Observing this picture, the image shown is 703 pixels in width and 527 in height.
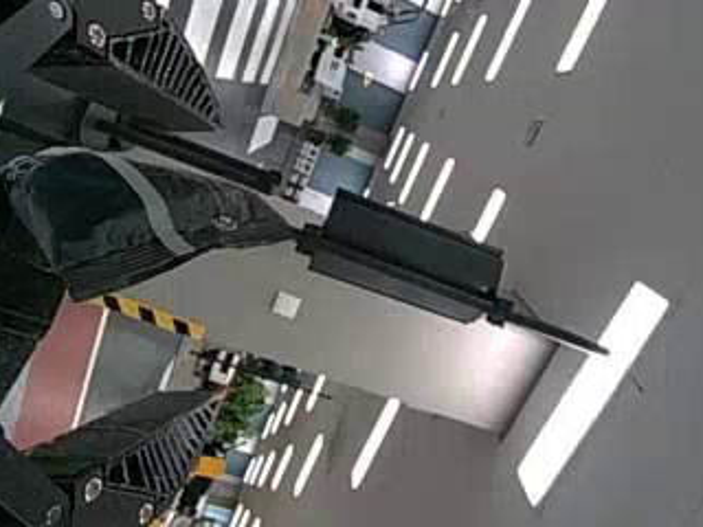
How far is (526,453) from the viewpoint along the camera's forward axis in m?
2.558

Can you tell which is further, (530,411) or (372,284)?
(530,411)

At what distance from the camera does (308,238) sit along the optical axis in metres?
1.631

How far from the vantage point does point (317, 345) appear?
256.0 centimetres

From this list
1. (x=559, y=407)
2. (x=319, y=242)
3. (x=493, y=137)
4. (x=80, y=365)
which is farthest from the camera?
(x=493, y=137)

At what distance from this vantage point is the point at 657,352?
74.92 inches

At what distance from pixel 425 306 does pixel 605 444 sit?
3.477 ft

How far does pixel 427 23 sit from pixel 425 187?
16.052 ft

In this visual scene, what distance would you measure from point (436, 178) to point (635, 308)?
4.806 m

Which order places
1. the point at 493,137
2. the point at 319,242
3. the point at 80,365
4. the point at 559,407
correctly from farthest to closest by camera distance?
the point at 493,137 > the point at 80,365 > the point at 559,407 > the point at 319,242

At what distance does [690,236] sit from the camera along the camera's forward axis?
194.5cm

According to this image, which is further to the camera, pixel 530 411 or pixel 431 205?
pixel 431 205

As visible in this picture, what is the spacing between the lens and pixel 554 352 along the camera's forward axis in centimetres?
261.7

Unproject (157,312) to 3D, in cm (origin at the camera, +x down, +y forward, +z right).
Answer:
(24.8, 247.9, -96.8)

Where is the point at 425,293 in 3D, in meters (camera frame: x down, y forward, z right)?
(0.111, 1.780, 0.280)

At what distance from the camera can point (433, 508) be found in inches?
132.72

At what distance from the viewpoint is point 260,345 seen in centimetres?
255.4

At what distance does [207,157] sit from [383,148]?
8.552 metres

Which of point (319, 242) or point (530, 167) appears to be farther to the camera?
point (530, 167)

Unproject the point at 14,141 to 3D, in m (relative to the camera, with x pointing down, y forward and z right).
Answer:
(-0.436, 1.793, -1.195)

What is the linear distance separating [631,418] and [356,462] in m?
4.168

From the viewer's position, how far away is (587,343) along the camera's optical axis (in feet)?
5.918

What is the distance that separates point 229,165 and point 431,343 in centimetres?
142.9
